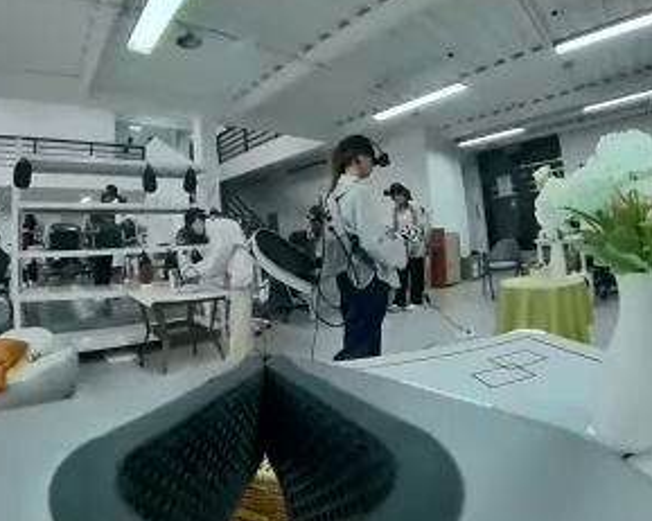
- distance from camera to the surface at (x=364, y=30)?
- The surface at (x=364, y=30) sits about 255 centimetres away.
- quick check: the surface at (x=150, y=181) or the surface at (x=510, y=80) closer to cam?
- It's the surface at (x=150, y=181).
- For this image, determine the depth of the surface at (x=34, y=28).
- The camera is 177 centimetres from the surface at (x=34, y=28).
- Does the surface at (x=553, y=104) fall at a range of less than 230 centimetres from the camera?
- Nope
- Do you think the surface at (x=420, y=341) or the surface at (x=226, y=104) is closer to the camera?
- Pretty sure it's the surface at (x=420, y=341).
